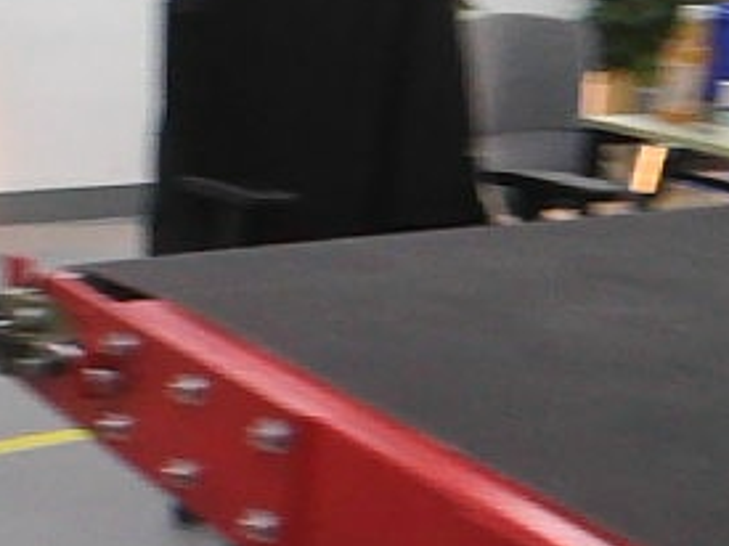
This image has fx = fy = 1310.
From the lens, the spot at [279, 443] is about 615 mm away.
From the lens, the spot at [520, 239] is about 1001 mm away.
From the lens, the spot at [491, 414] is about 702 mm away.
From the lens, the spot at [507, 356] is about 811 mm away.
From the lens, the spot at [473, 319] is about 876 mm away.
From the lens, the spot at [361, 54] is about 1749 mm away.
